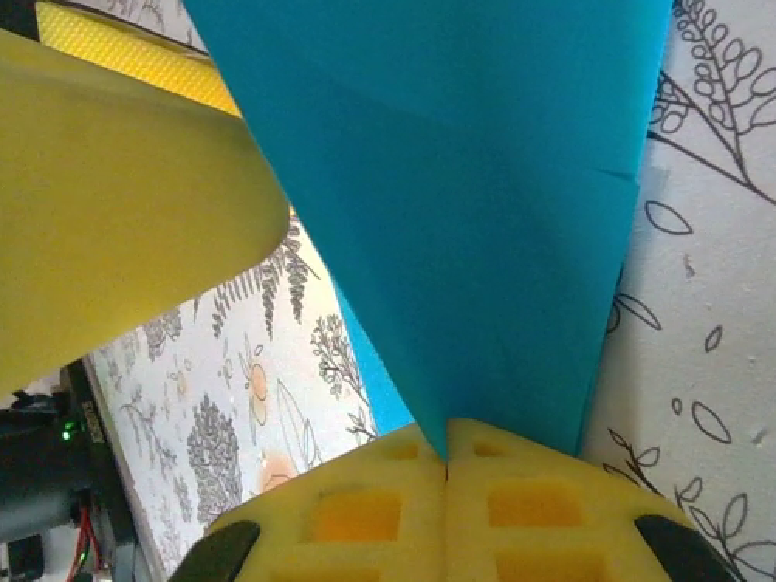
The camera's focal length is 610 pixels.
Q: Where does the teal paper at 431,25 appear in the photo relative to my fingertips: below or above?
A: Above.
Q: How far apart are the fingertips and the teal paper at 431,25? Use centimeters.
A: 6.3 centimeters.
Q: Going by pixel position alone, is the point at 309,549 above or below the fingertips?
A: Below.
